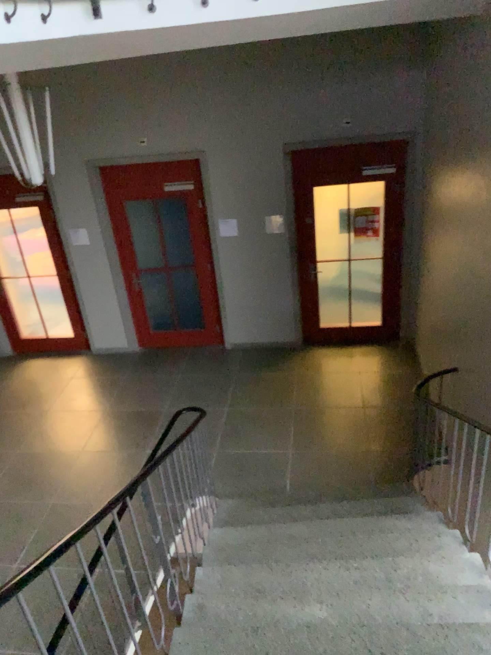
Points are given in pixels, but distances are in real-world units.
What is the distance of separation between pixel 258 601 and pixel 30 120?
336 cm

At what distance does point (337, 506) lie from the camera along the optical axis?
416cm

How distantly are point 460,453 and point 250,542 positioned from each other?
196 cm

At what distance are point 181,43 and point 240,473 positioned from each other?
136 inches

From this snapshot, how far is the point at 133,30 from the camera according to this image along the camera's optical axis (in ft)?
9.29

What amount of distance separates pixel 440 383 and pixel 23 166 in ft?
12.5

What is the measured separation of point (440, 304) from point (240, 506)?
7.84 feet

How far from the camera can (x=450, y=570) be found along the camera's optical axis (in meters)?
3.04

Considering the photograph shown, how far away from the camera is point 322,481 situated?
4.68 m

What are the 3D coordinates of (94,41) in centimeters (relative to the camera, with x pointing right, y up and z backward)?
(-78, 146, -286)

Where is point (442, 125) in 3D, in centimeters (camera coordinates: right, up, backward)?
(151, 148, -416)

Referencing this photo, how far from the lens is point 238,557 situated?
3287 millimetres

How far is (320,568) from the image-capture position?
10.2 feet

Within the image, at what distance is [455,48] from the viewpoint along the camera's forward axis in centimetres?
384

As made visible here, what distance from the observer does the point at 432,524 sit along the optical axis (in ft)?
12.3

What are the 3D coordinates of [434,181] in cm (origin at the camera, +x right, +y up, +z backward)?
(153, 112, -440)

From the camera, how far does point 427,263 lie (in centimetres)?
471
